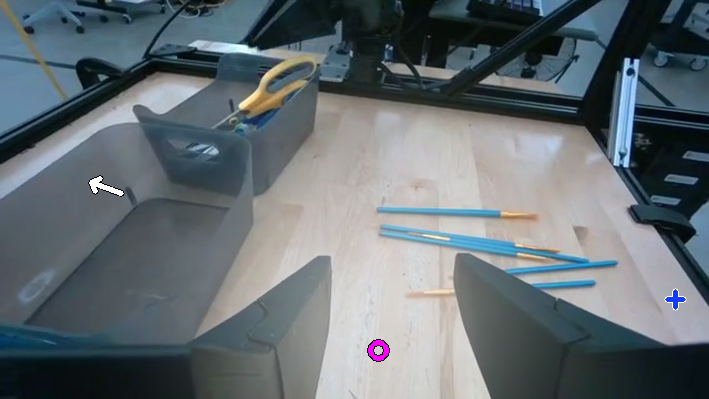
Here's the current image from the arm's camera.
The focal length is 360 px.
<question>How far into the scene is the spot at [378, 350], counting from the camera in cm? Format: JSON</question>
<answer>{"answer_cm": 25.8}</answer>
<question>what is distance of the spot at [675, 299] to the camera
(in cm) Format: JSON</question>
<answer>{"answer_cm": 30.7}</answer>
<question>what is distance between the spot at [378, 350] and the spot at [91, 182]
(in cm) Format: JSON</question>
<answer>{"answer_cm": 27.2}</answer>
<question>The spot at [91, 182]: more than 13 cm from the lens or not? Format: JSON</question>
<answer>{"answer": true}</answer>
